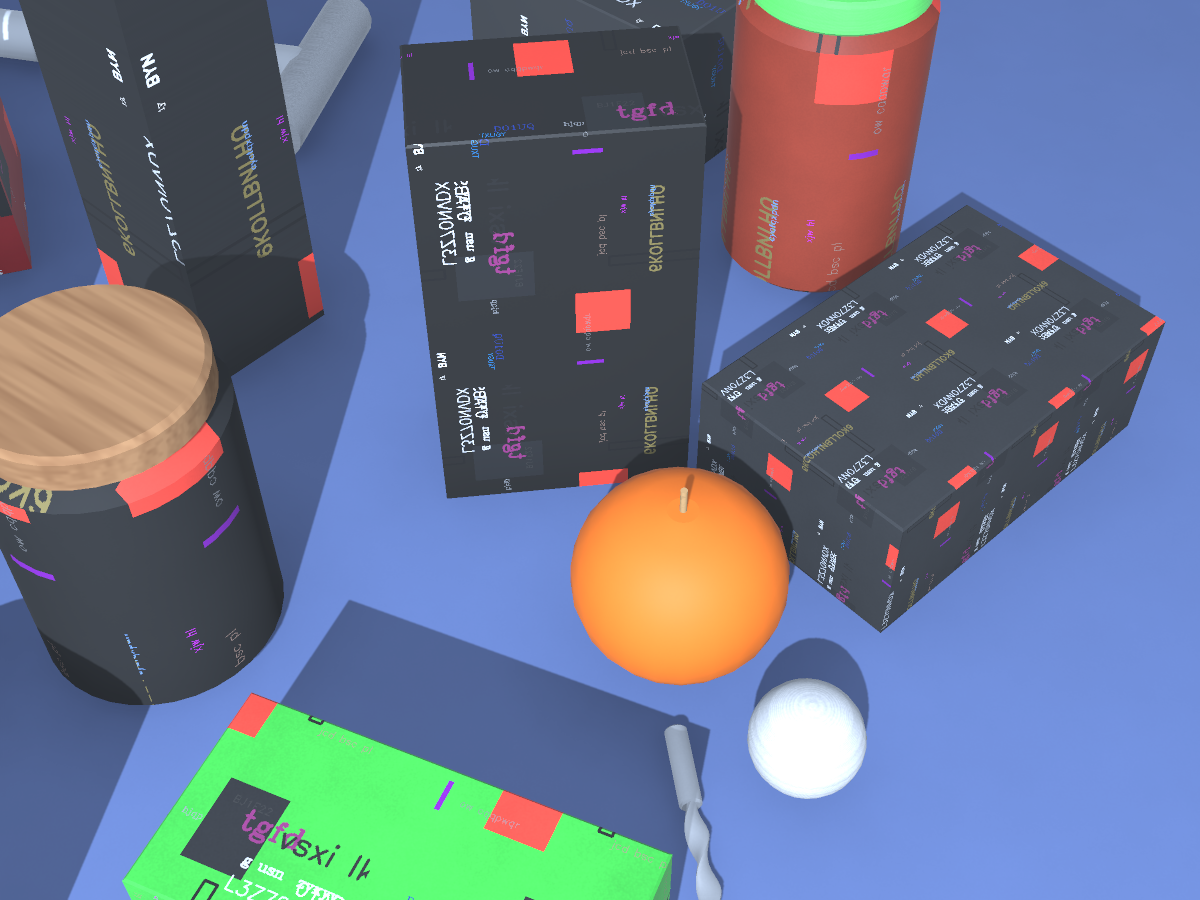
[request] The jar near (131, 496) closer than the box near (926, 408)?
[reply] Yes.
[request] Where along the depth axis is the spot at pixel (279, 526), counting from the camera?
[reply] 60.7cm.
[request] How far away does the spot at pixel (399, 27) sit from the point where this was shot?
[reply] 84.7cm.
